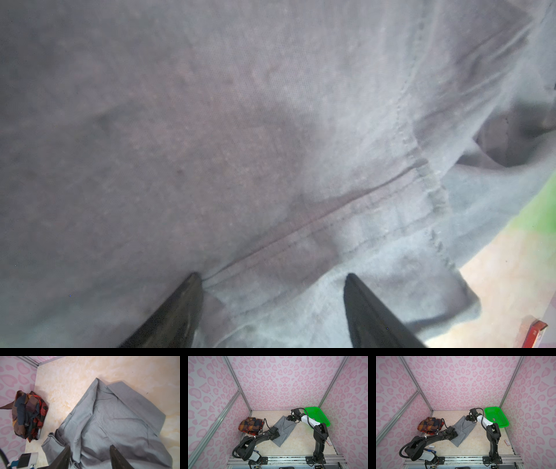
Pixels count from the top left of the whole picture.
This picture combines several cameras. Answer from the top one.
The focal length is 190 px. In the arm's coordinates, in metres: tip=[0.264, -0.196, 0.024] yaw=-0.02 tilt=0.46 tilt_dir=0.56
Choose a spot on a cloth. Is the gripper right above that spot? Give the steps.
Cloth: pixel (271, 135)
Spot straight below the gripper: (265, 278)
Error right in the picture ≈ 0.006 m
Error up in the picture ≈ 0.067 m
Picture right, in the arm's axes = (cos(yaw), sin(yaw)) = (cos(-0.02), sin(-0.02)) = (1.000, -0.020)
Picture up, in the arm's axes = (-sin(yaw), cos(yaw)) = (0.020, 1.000)
Move = error right * picture right + error up * picture up = 0.006 * (1.000, -0.020) + 0.067 * (0.020, 1.000) = (0.007, 0.067) m
Goal = tip + move = (0.264, -0.196) + (0.007, 0.067) = (0.271, -0.129) m
Distance to move = sqrt(0.007^2 + 0.067^2) = 0.067 m
Lined up (within 0.02 m)? 0.067 >= 0.02, so no
